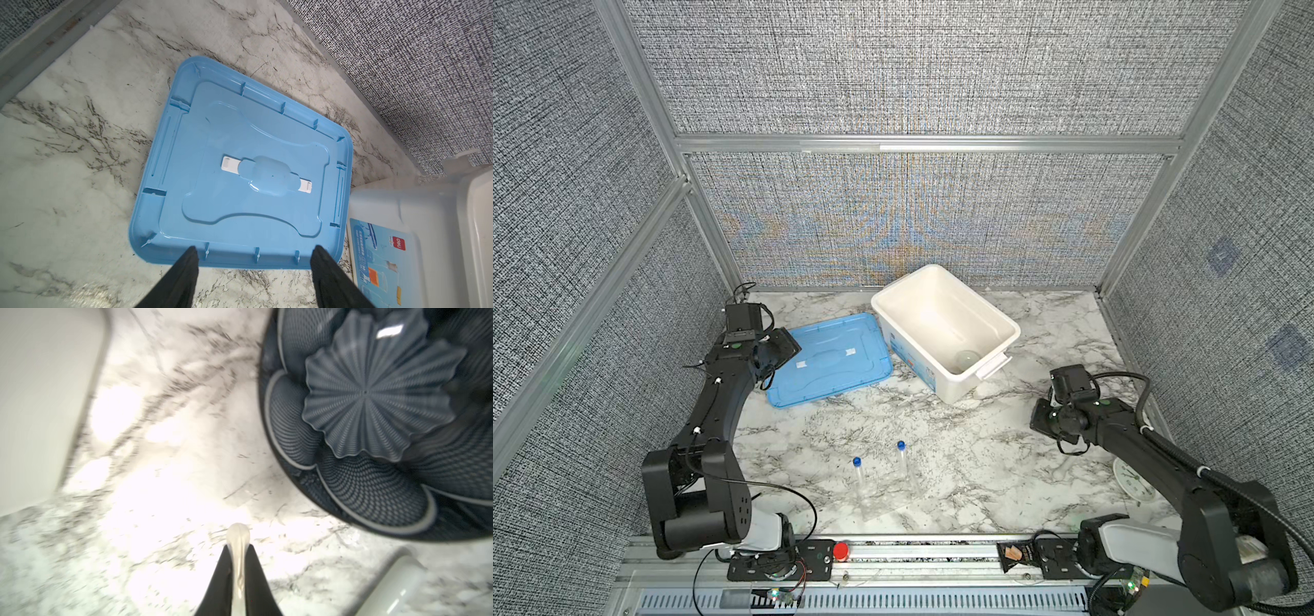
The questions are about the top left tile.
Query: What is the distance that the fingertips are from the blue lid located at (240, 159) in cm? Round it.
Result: I estimate 17 centimetres.
